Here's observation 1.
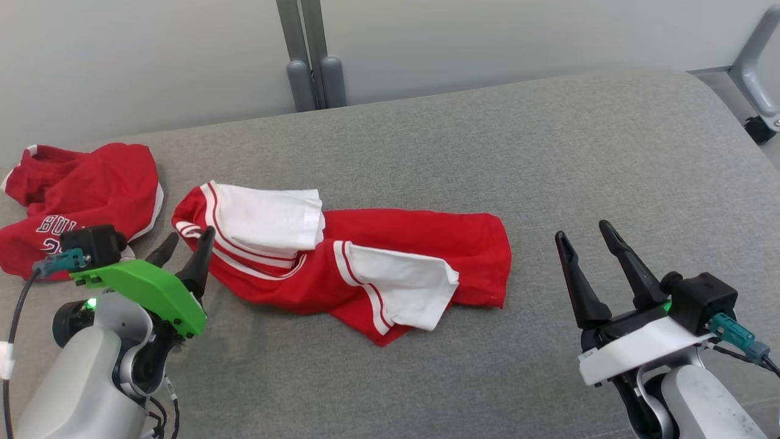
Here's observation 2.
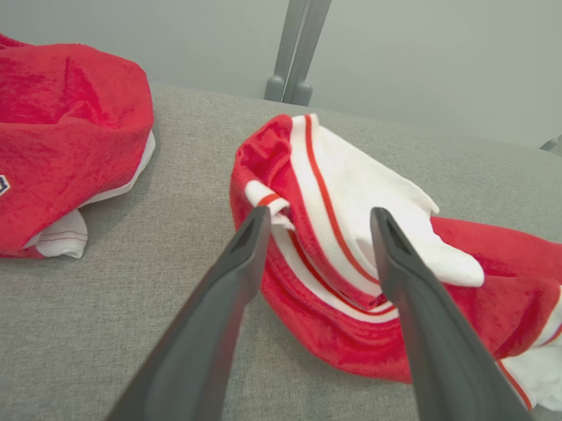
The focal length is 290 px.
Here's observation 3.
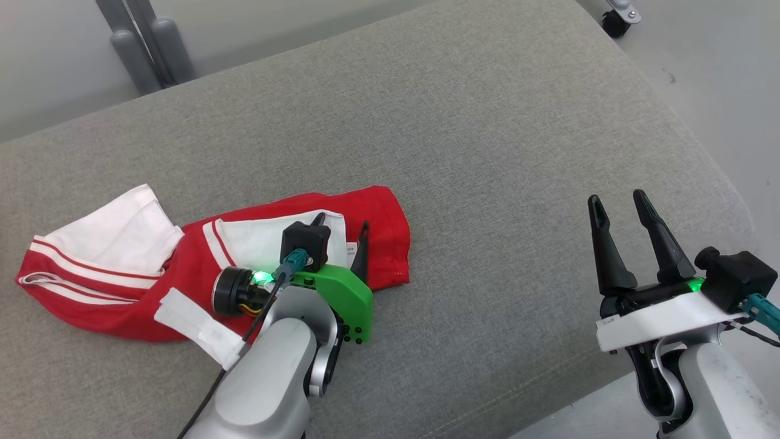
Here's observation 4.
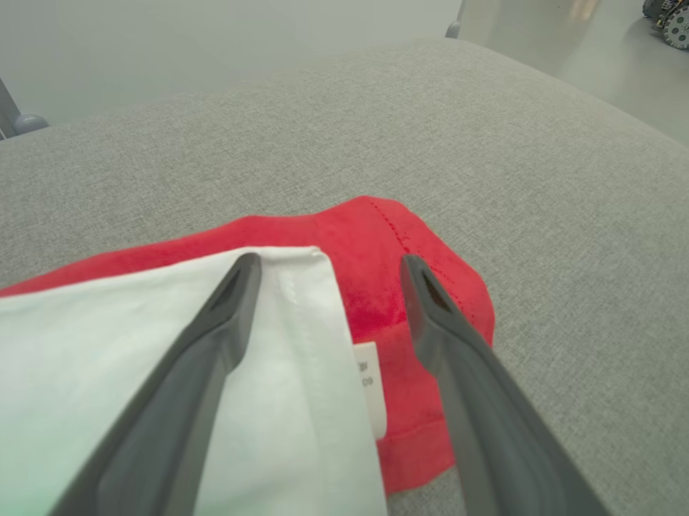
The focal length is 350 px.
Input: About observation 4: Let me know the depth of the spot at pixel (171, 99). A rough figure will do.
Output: 29 centimeters
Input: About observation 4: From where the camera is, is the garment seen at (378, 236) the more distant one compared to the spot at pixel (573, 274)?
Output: no
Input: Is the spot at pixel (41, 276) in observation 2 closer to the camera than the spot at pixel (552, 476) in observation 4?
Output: no
